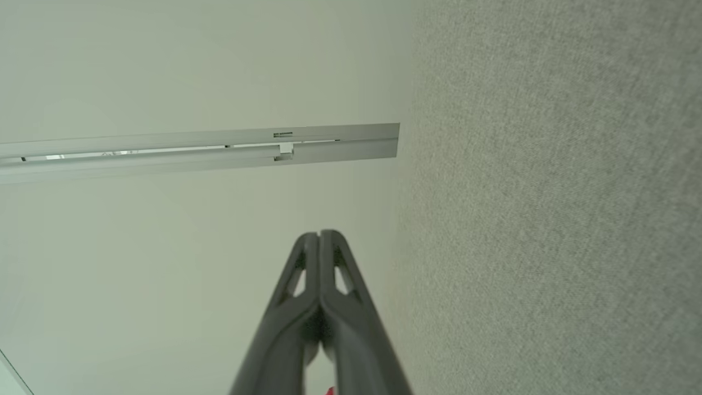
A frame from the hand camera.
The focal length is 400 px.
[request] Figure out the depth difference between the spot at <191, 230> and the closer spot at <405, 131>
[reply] roughly 412 mm
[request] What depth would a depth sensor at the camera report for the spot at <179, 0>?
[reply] roughly 611 mm
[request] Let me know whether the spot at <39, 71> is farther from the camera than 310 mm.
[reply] yes
